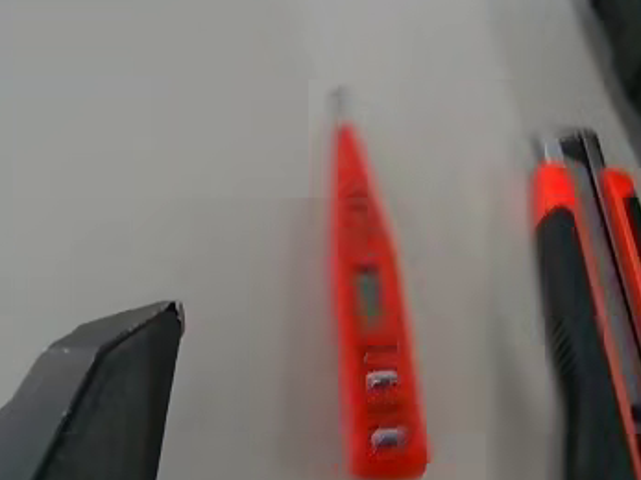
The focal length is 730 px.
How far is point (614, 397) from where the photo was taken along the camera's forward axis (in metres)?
0.152

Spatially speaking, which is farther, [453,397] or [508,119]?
[508,119]

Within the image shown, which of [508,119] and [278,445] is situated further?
[508,119]

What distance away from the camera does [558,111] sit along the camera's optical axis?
20.5cm

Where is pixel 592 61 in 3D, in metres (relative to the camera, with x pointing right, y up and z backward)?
(0.082, 0.054, -0.219)

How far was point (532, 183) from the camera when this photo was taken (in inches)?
7.48

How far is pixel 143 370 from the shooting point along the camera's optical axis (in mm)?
87

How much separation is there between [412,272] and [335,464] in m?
0.050

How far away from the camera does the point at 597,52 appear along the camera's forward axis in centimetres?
22.2

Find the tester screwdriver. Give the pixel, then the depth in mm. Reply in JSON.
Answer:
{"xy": [372, 327], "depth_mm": 160}

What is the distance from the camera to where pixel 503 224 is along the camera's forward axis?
0.595 ft

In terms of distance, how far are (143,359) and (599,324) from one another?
11.2 cm

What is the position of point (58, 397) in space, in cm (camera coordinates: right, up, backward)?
(-2.5, -1.5, -7.1)

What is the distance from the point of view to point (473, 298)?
167 millimetres

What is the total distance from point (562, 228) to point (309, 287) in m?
0.064

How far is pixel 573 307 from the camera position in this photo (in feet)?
0.540

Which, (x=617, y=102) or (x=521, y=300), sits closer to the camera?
(x=521, y=300)

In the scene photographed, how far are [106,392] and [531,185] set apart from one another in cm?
14.1
